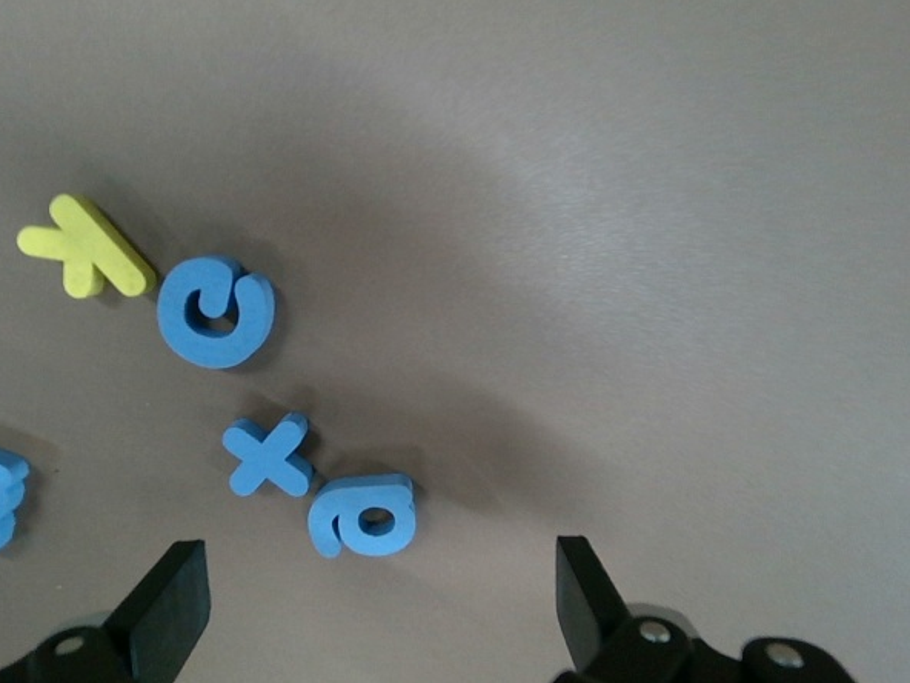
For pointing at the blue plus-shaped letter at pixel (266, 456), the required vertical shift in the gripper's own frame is up.
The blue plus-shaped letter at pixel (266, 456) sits 46 mm from the gripper's fingertips.
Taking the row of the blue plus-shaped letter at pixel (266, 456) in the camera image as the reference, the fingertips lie below it.
